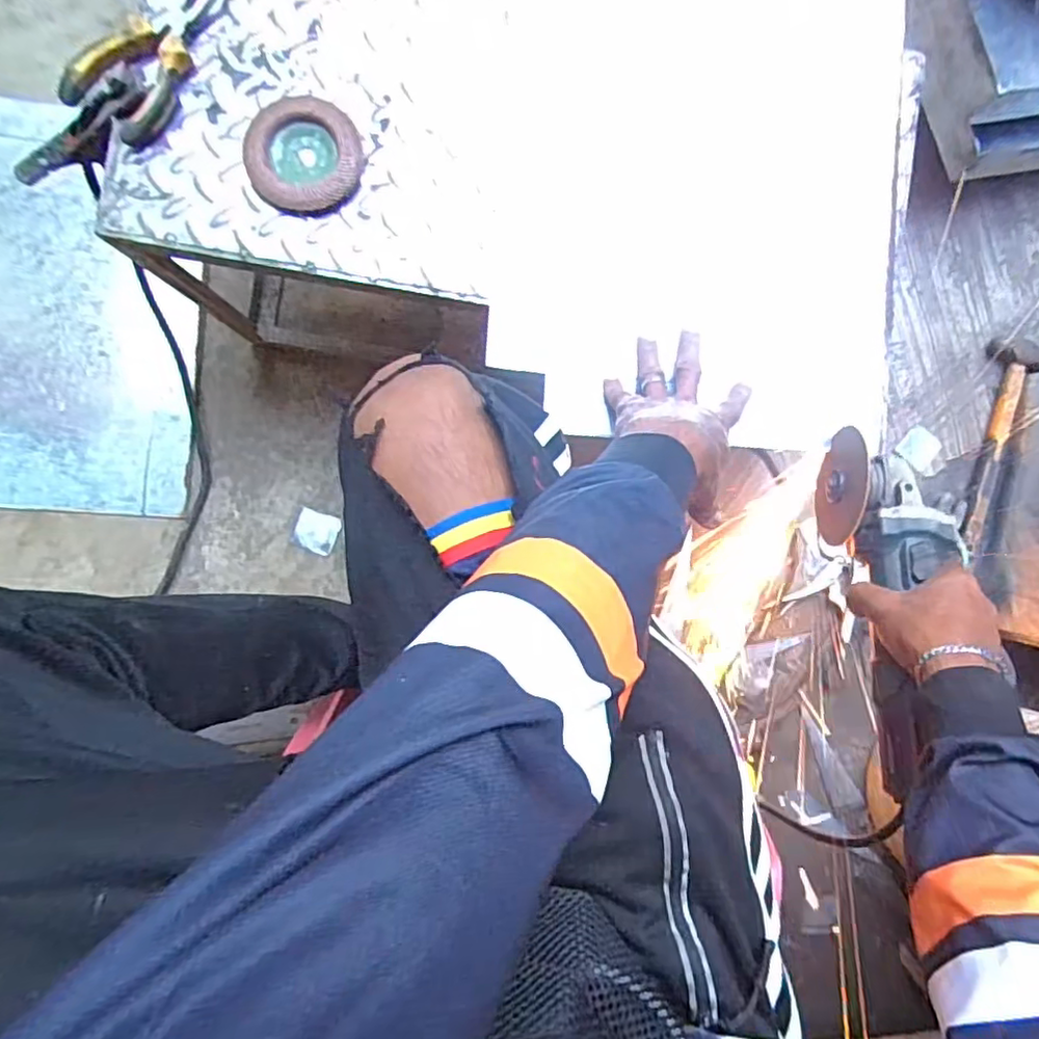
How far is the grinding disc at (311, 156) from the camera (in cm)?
53.3
